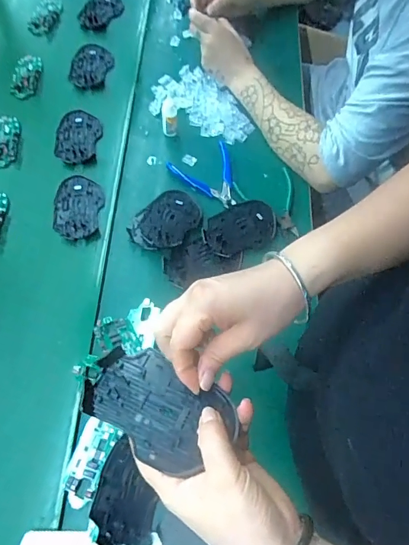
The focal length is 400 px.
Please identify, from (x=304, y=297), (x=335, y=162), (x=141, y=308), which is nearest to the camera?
(x=304, y=297)

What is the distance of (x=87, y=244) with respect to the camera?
0.594 meters

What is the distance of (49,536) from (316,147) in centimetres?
59.9

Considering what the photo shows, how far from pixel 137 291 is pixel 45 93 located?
429mm

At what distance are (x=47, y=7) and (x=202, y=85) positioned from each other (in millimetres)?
367

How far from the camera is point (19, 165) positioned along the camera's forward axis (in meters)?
0.660

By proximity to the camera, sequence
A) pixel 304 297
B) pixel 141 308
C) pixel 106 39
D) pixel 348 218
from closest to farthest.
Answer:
pixel 304 297 → pixel 348 218 → pixel 141 308 → pixel 106 39

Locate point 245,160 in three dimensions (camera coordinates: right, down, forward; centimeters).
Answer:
(6.7, -18.0, 65.4)

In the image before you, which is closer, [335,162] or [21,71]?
[335,162]

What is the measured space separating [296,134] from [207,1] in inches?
13.19

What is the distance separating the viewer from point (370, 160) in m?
0.588

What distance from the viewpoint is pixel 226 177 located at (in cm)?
62.8

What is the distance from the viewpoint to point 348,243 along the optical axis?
0.316 meters

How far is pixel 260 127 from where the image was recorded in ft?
2.199

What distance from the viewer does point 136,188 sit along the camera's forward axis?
633mm

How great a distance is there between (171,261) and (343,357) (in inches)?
12.73

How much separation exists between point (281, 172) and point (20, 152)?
428 mm

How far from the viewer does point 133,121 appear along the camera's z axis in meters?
0.700

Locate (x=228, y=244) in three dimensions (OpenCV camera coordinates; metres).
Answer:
(0.034, -0.040, 0.580)

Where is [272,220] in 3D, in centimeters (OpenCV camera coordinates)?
(10.1, -7.7, 60.3)

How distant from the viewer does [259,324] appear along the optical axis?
0.288m

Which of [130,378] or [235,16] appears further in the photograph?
[235,16]
